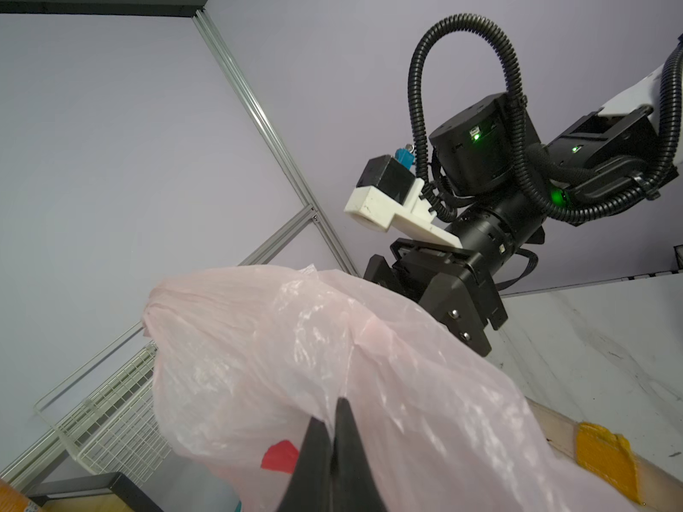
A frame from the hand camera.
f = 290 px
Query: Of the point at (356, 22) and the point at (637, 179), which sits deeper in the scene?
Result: The point at (356, 22).
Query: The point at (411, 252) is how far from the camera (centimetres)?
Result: 25.3 centimetres.
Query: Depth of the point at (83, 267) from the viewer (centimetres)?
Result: 45.9 centimetres.
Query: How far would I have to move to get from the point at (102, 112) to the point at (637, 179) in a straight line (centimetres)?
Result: 76.2 centimetres.
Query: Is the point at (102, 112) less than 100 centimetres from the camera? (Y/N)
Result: Y.
